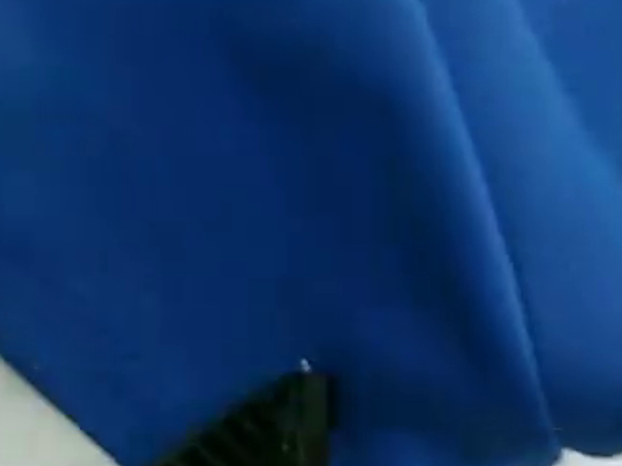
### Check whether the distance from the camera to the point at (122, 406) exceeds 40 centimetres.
No.

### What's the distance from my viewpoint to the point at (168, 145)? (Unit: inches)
5.7 inches, roughly.

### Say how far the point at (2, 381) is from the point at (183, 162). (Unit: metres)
Straight line: 0.053 metres.

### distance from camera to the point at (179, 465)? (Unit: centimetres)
The camera is 10.7 centimetres from the point at (179, 465).

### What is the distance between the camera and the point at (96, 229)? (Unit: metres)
Looks like 0.149 metres.

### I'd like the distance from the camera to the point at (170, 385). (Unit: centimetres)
The point at (170, 385) sits about 15.5 centimetres away.

